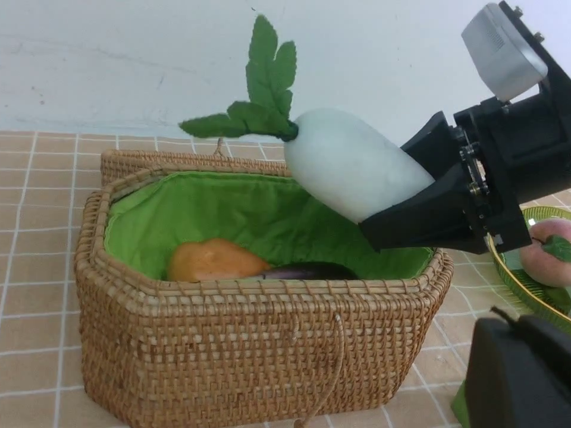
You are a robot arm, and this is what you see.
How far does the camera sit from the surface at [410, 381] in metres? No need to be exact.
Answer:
around 0.43 metres
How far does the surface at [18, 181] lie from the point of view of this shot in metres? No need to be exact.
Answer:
around 0.58 metres
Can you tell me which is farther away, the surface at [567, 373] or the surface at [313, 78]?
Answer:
the surface at [313, 78]
